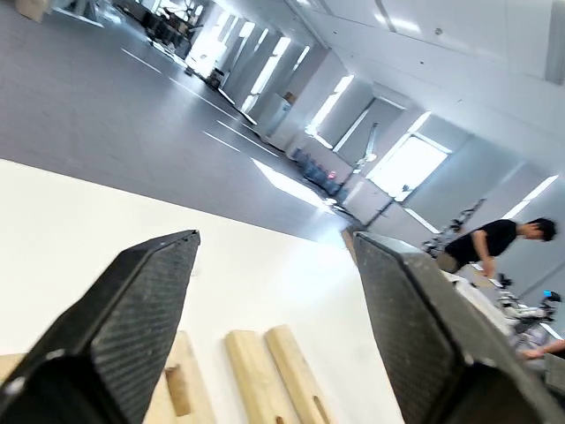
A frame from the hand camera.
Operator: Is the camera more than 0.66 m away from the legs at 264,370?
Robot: no
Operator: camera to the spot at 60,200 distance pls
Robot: 0.31 m
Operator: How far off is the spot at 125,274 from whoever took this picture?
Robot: 0.06 m
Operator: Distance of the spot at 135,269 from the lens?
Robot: 0.06 m
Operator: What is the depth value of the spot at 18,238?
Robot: 0.25 m
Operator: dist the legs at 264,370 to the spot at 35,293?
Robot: 0.22 m
